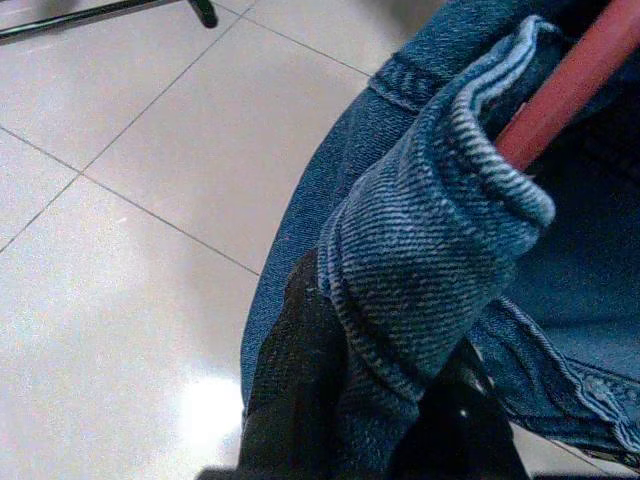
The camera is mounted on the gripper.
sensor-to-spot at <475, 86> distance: 63 mm
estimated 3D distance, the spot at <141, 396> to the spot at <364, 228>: 695 mm
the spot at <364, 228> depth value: 61 mm
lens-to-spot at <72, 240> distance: 725 mm
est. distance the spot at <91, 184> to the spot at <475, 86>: 851 mm
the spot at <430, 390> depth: 61 mm
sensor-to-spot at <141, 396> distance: 640 mm
